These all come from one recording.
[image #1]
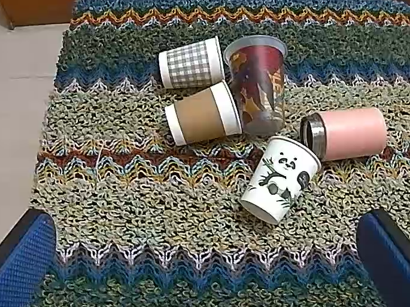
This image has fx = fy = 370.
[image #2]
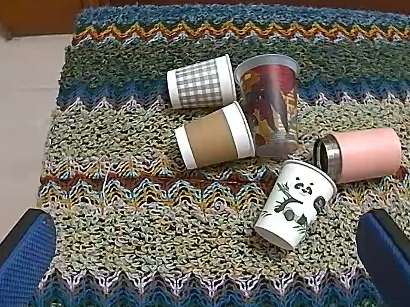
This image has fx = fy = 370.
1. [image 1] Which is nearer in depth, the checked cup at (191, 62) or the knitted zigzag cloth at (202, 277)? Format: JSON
{"value": "knitted zigzag cloth"}
